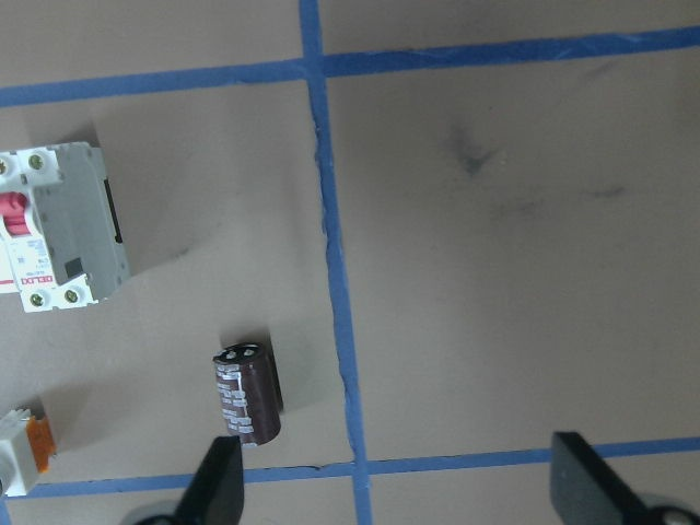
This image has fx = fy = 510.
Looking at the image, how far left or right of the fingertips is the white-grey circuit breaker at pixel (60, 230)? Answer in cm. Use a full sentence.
Measured left/right from the fingertips, the white-grey circuit breaker at pixel (60, 230) sits 14.4 centimeters left.
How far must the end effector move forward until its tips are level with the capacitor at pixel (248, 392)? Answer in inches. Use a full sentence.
The approach depth from the fingertips to the capacitor at pixel (248, 392) is about 4.4 inches.
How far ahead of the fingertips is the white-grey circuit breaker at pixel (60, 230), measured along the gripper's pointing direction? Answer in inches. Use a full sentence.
The forward offset of the white-grey circuit breaker at pixel (60, 230) from the gripper's fingertips along the gripper's axis is 2.9 inches.
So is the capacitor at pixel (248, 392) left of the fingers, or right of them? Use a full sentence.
To line up with the capacitor at pixel (248, 392), the gripper must shift left.
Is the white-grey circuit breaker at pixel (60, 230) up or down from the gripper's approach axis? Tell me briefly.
It's up in the gripper's frame.
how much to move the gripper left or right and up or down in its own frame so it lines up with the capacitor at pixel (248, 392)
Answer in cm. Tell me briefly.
The gripper should go 6.9 centimeters left and 2.4 centimeters down.
